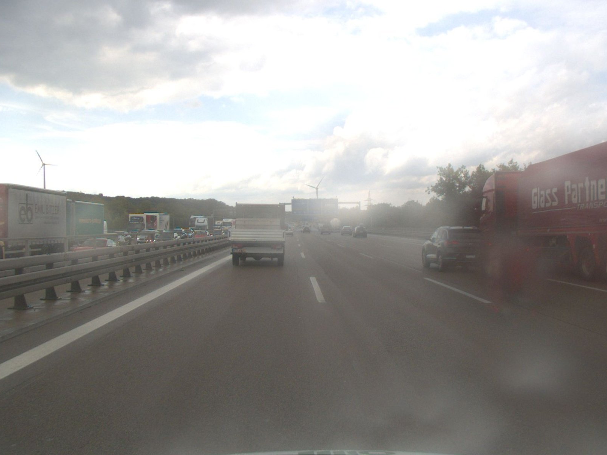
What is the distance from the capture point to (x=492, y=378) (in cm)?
611

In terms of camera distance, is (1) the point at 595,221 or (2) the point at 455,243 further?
(2) the point at 455,243

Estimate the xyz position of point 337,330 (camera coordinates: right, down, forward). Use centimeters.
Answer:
(49, 142, 886)

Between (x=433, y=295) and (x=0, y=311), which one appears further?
(x=433, y=295)

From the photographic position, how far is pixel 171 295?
13.0 meters

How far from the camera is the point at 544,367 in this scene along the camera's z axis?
21.8 feet

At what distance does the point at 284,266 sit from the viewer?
22063 mm

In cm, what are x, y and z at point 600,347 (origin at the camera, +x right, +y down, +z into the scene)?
(374, 144, 765)

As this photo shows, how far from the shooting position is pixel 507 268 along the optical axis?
73.2 feet

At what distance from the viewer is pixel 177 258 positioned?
24971 mm

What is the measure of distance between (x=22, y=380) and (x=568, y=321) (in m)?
7.87

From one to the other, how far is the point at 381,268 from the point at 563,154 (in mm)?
7163

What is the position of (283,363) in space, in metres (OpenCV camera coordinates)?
(-0.22, 1.44, 6.80)

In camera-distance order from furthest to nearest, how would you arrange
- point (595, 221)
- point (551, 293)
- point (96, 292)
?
1. point (595, 221)
2. point (551, 293)
3. point (96, 292)

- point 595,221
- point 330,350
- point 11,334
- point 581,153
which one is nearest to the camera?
point 330,350

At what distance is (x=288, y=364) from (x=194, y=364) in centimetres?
101

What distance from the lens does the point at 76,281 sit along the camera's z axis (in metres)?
13.0

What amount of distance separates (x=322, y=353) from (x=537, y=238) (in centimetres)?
1697

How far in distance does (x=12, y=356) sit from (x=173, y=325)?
2.58m

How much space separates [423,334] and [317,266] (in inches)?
565

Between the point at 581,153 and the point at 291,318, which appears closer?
the point at 291,318

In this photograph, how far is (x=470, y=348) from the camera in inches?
300

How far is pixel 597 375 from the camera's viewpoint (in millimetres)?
6282
